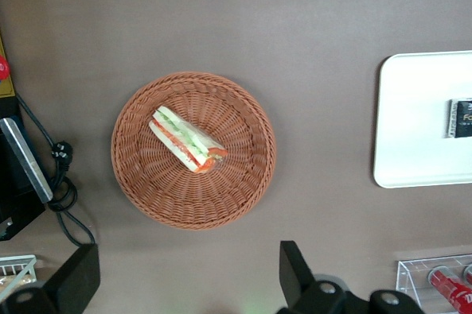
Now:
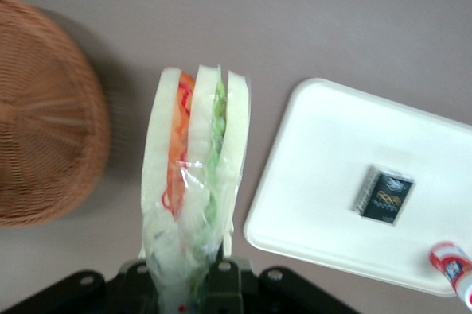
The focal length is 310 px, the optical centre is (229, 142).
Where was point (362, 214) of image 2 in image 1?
[455, 136]
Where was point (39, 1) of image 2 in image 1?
[200, 71]
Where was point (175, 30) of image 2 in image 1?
[290, 58]
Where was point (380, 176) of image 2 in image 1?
[461, 104]
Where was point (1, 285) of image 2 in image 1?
[212, 279]
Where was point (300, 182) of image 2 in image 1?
[403, 130]
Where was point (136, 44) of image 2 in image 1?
[267, 76]
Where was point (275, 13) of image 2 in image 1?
[351, 23]
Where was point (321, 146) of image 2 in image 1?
[410, 99]
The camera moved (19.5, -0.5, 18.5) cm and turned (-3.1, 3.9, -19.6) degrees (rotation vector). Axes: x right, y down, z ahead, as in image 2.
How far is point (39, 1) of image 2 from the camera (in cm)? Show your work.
Same point in image 1: (200, 71)
Lens distortion: small
With the camera's turn undone = (200, 71) rotated by (3.1, -3.9, 19.6) degrees = (207, 44)
Shift in x = 207 - 39 = 168 px
Pixels from centre = 207 - 229 = -22 px
Depth = (focal length × move right - pixels from centre × move ahead) / shift = (310 × 19.5 - (-22) × 18.5) / 168 = (6045 - (-407)) / 168 = 6452 / 168 = 38.4 cm
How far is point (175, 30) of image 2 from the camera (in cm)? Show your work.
Same point in image 1: (290, 58)
Lens distortion: small
With the camera's turn undone = (290, 58) rotated by (3.1, -3.9, 19.6) degrees = (297, 63)
Shift in x = 297 - 175 = 122 px
Pixels from centre = 297 - 229 = 68 px
Depth = (focal length × move right - pixels from centre × move ahead) / shift = (310 × 19.5 - 68 × 18.5) / 122 = (6045 - 1258) / 122 = 4787 / 122 = 39.2 cm
